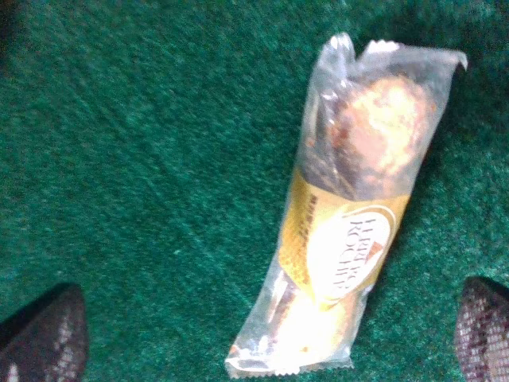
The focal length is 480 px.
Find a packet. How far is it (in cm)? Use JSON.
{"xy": [374, 111], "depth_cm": 14.5}
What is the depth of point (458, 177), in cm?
18.1
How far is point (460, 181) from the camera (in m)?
0.181
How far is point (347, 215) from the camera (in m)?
0.150
